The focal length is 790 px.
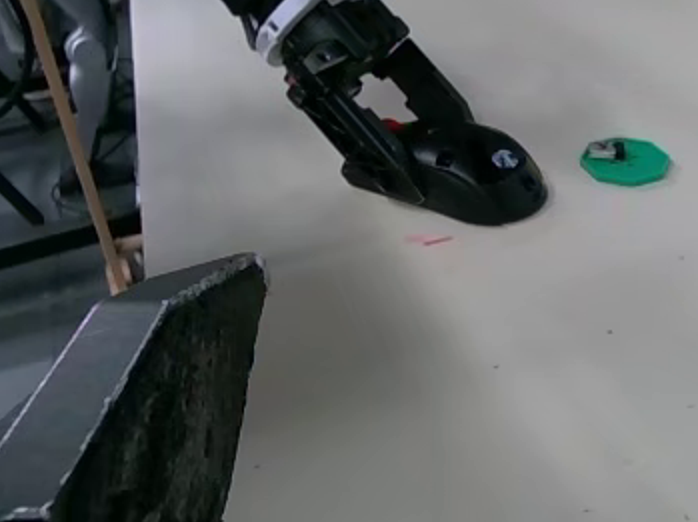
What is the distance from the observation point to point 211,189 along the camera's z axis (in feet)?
1.449

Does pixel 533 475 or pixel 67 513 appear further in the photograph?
pixel 533 475

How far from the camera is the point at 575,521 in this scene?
0.795ft

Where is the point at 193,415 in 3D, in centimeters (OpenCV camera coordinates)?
(-1.5, 1.5, 8.0)

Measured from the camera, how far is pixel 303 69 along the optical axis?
38.5 cm

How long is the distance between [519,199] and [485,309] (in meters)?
0.073

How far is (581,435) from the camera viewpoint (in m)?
0.268

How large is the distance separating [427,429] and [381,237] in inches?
4.98

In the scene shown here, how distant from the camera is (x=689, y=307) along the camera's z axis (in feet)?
1.033

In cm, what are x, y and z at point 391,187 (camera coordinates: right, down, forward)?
(2.2, -3.8, 40.4)

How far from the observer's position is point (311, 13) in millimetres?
373

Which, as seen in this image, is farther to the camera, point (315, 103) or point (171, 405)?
point (315, 103)

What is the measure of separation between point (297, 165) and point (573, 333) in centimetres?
20.4

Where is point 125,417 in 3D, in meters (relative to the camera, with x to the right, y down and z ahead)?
(-0.018, 0.013, 0.068)

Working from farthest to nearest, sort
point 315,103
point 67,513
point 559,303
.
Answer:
point 315,103
point 559,303
point 67,513

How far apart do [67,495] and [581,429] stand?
237 millimetres

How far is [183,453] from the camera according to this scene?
7.7cm

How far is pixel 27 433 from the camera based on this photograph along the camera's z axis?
65mm

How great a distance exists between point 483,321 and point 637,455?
9.0 centimetres

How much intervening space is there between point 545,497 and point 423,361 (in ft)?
0.255

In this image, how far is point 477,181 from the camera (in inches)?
14.85

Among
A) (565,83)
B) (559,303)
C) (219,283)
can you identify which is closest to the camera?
(219,283)

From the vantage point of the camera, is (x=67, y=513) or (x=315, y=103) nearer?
(x=67, y=513)
